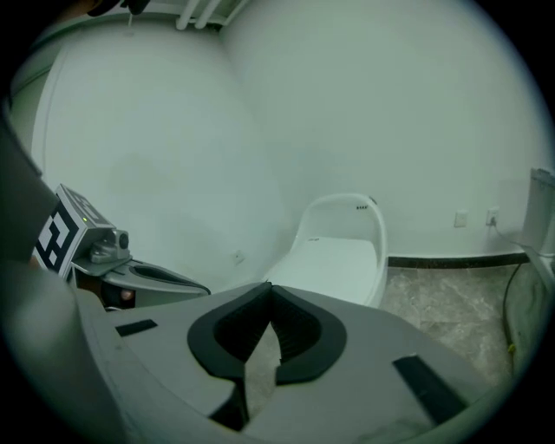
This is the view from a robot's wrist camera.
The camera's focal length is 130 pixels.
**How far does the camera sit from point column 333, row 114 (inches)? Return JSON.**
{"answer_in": 21.8}

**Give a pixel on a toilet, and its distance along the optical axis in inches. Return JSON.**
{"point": [344, 256], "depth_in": 16.0}

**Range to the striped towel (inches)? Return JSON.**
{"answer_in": null}

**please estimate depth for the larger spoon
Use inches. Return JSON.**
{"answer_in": null}

